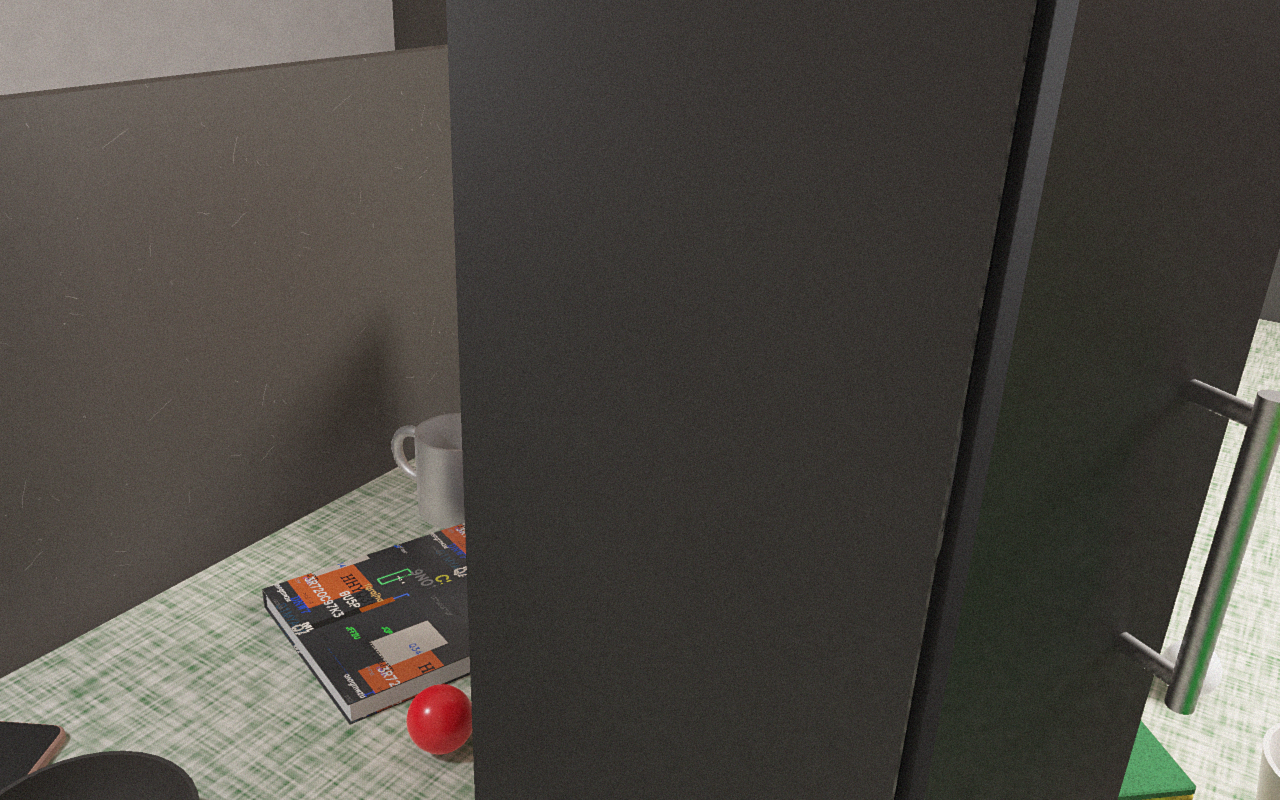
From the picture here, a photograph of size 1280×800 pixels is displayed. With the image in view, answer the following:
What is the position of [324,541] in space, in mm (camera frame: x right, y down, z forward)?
(-267, 120, 909)

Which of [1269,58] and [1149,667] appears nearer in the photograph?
[1269,58]

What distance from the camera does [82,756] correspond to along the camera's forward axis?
0.616m

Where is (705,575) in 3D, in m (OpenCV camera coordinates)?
(0.026, 0.069, 0.421)

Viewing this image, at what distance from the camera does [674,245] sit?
374mm

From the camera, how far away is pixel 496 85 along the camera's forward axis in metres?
0.381

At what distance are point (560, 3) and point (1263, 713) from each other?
703 millimetres

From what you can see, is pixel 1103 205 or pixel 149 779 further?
pixel 149 779

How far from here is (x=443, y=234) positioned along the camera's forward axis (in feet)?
3.657

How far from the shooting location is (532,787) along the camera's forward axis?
51.0cm

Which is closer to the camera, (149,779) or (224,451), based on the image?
(149,779)

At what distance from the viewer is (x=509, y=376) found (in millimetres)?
426

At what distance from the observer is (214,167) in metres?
0.864

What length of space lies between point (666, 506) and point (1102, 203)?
188mm

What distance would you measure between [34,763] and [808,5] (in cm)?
63.5

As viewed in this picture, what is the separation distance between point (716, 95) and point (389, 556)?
60.4 cm

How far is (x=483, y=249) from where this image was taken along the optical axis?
1.341 feet

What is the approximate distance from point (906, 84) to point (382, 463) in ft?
2.921

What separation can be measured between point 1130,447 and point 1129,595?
74 millimetres

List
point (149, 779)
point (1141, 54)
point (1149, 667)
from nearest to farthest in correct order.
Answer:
point (1141, 54), point (1149, 667), point (149, 779)

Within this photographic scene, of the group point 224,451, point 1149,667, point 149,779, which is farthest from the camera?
point 224,451

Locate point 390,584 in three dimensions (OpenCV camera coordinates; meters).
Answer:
(-0.192, 0.142, 0.826)

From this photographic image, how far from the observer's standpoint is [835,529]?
0.389 m
